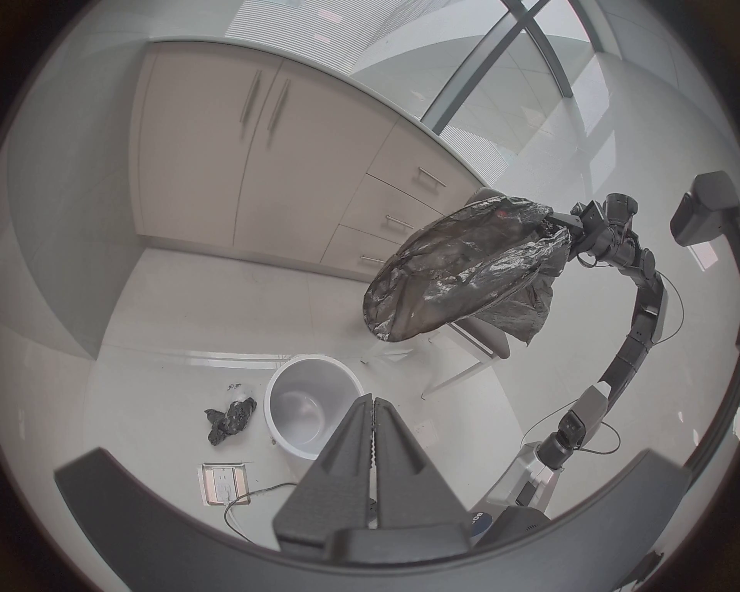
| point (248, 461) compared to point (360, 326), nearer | point (248, 461) |
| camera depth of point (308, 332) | 76.9 cm |
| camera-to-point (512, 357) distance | 119.8 cm |
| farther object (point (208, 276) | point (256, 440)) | point (208, 276) |
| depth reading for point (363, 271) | 101.4 cm |
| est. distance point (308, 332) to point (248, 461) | 49.6 cm |
